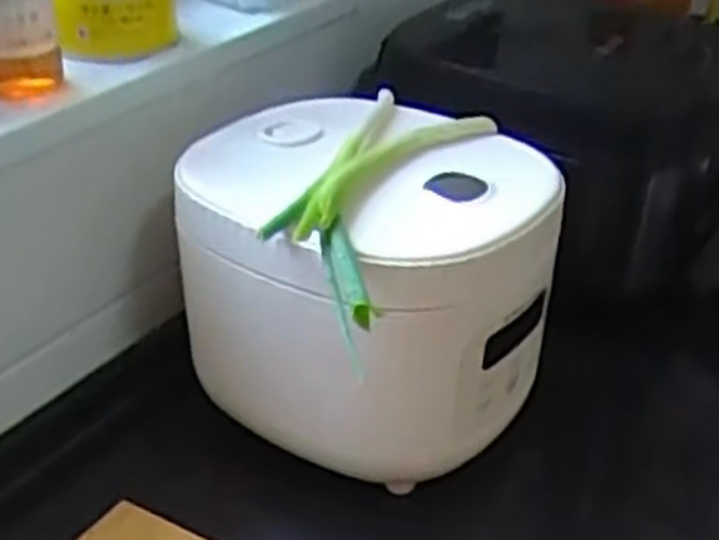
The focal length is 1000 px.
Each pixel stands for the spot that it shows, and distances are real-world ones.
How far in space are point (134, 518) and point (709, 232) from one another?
537 mm

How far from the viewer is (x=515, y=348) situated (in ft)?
2.061

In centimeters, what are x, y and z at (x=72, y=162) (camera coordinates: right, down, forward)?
(-19.0, -7.0, 67.8)

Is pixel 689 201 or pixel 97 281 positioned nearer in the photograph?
pixel 97 281

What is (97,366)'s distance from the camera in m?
0.752

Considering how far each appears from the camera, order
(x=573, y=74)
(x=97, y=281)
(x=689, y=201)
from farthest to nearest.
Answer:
(x=573, y=74)
(x=689, y=201)
(x=97, y=281)

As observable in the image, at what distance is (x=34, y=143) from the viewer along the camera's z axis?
64.7 cm

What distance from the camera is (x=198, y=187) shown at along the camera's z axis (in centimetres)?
62.8

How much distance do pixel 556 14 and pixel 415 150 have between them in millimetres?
346

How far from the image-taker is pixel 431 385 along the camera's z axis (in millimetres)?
610

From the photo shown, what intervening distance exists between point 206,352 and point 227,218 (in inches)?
4.64

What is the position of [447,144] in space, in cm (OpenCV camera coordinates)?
(5.7, -7.9, 65.8)

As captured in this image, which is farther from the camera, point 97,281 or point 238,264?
point 97,281

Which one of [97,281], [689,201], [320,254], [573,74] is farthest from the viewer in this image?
[573,74]

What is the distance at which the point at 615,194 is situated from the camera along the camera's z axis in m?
0.764

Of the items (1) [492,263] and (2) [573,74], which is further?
(2) [573,74]

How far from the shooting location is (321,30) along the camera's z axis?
855 mm

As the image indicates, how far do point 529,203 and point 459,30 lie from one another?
31.1 centimetres

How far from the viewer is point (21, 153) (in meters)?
0.641

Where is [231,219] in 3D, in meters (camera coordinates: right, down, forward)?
(-0.076, -0.029, 0.600)

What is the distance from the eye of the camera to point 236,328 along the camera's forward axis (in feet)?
2.087

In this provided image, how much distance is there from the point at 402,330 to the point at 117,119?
258mm

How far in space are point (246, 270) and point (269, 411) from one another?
4.03 inches
